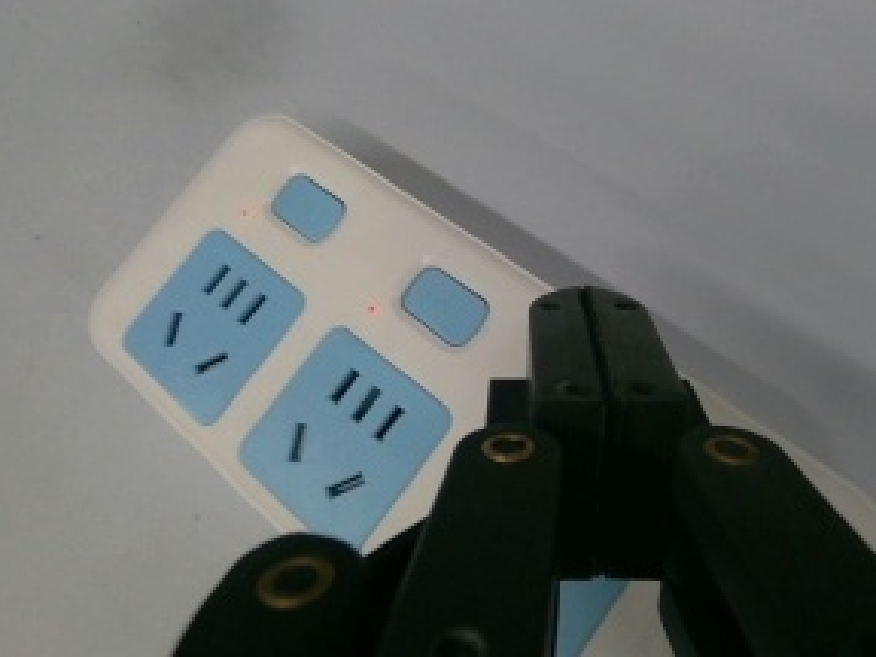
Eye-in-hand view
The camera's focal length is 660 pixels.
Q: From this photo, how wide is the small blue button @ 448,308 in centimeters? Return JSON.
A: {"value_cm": 1.0}
